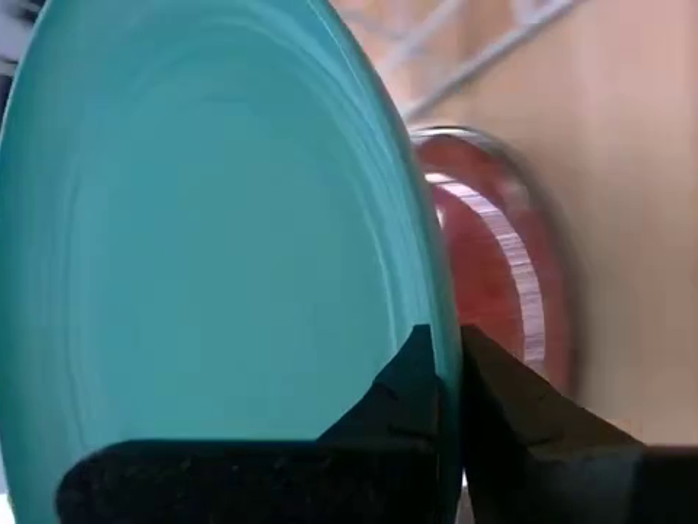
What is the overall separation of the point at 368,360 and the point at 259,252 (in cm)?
5.2

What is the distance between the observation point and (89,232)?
0.675 feet

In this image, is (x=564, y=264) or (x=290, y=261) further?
(x=564, y=264)

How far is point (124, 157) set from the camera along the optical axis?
0.188m

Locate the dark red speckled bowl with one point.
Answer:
(495,262)

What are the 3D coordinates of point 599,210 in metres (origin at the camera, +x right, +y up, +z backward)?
(0.106, 0.022, -0.190)

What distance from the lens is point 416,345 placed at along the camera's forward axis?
0.090 meters

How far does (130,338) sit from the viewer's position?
0.200 meters

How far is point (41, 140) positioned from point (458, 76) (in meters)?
0.213

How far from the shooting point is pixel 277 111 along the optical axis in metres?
0.133

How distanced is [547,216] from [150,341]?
0.181 meters

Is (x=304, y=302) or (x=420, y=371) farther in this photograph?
(x=304, y=302)

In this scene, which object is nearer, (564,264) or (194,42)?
(194,42)

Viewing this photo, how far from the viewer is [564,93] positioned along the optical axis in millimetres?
209

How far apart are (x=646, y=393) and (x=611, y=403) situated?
1.6 centimetres

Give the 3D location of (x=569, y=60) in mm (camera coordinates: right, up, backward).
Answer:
(101, 92, -207)

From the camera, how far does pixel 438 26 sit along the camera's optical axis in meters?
0.292

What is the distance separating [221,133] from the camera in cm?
15.2
